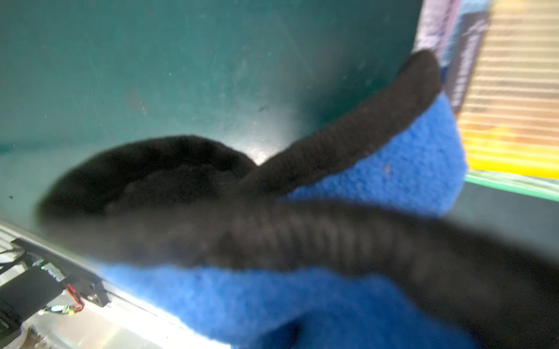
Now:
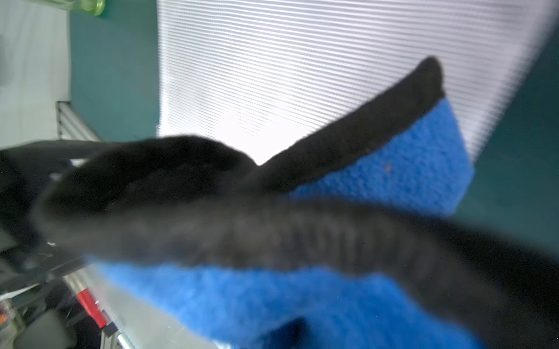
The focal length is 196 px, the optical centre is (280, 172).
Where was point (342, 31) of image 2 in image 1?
out of view
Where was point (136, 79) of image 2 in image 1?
out of view
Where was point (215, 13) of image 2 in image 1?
out of view
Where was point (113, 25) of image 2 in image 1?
out of view
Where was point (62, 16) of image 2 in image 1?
out of view
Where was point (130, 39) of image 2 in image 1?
out of view
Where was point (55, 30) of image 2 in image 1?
out of view
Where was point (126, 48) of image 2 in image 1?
out of view
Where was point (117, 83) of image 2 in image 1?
out of view
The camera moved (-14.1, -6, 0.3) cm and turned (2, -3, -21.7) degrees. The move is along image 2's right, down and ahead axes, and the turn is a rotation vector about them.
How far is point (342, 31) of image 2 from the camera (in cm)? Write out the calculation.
In image 1: out of view, so can't triangulate
Depth ~ 15.8 cm
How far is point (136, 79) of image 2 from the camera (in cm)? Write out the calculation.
In image 1: out of view, so can't triangulate
Depth ~ 29.8 cm
